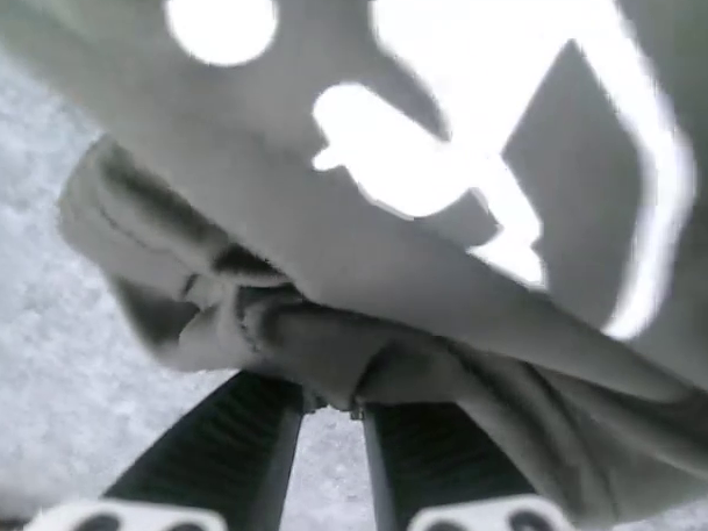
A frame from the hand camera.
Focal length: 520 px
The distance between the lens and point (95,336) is 135 mm.
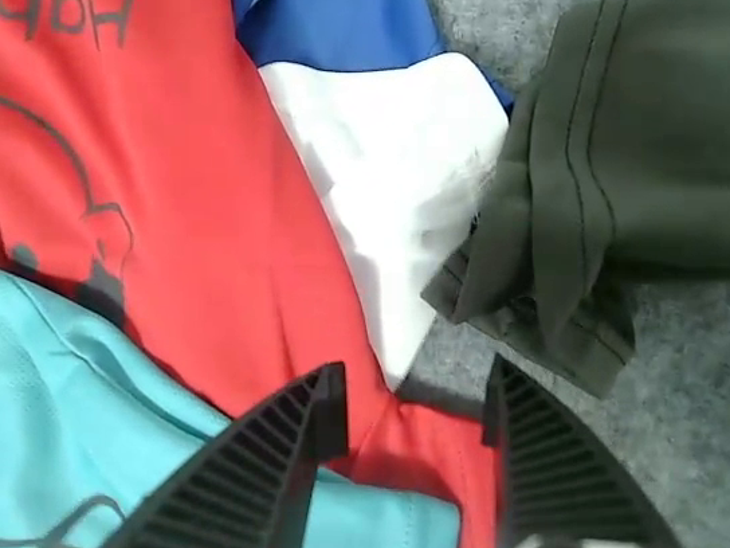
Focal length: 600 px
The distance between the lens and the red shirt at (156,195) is 175 mm.
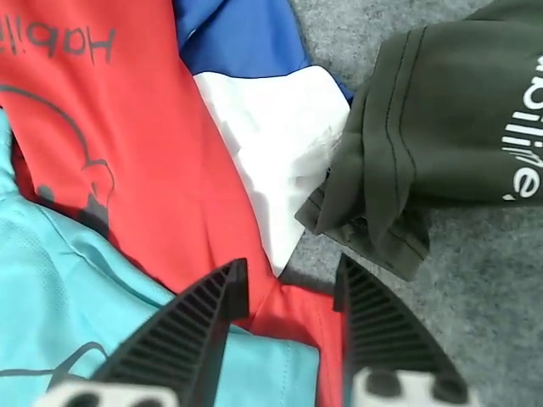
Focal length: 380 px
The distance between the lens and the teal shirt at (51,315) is 188 mm.
